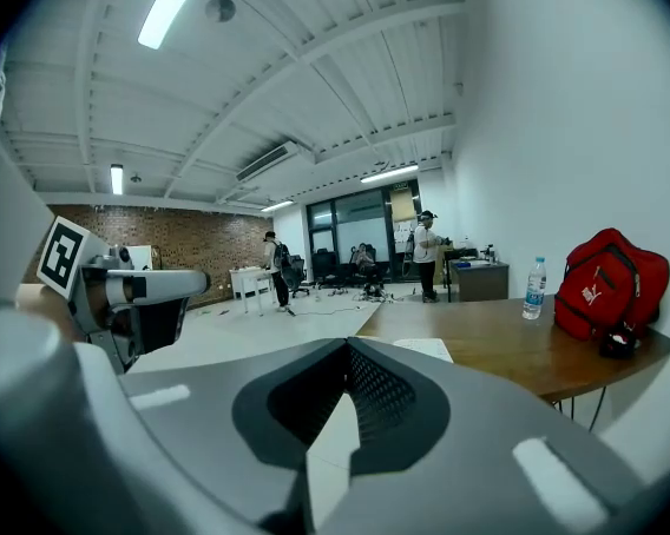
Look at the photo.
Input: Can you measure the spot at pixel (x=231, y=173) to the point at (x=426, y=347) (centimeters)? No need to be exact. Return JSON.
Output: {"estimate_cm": 413}
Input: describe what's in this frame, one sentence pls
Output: A wide-angle view past a grey gripper shows a workshop-like room with a red backpack and a water bottle on a wooden table, a few people in the background, and a black and white marker on a device at left.
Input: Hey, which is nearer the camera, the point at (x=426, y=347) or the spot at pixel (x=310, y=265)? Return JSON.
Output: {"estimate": "point at (x=426, y=347)"}
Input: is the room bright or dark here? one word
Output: Bright
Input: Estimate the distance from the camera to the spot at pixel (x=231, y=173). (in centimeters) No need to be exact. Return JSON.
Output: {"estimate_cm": 310}
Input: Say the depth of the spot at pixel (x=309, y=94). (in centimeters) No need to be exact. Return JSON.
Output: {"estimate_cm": 158}
